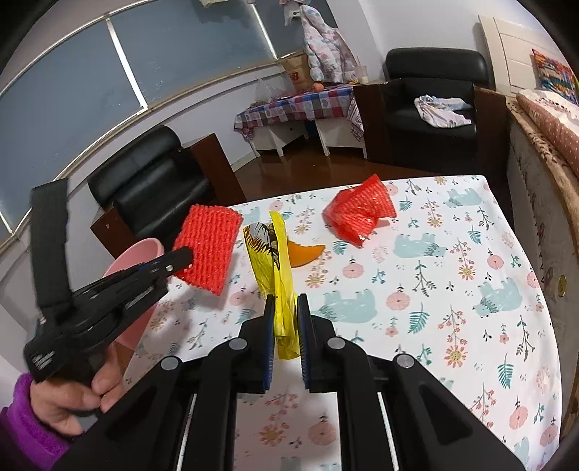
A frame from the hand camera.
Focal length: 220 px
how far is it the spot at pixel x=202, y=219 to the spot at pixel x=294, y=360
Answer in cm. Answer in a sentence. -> Taking depth into account, the spot at pixel x=202, y=219 and the spot at pixel x=294, y=360 are 16.8 cm apart.
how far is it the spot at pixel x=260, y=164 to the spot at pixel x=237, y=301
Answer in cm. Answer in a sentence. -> Taking depth into account, the spot at pixel x=260, y=164 and the spot at pixel x=237, y=301 are 194.1 cm apart.
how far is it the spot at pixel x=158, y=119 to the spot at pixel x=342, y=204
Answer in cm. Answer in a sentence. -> Taking depth into account, the spot at pixel x=158, y=119 and the spot at pixel x=342, y=204 are 185.2 cm apart.
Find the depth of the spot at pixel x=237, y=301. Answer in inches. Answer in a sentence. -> Seen from the camera, the spot at pixel x=237, y=301 lies at a depth of 10.1 in.
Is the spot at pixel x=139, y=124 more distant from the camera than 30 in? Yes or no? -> yes
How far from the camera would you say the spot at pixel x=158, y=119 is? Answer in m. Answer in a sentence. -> The spot at pixel x=158, y=119 appears at a camera distance of 1.375 m.
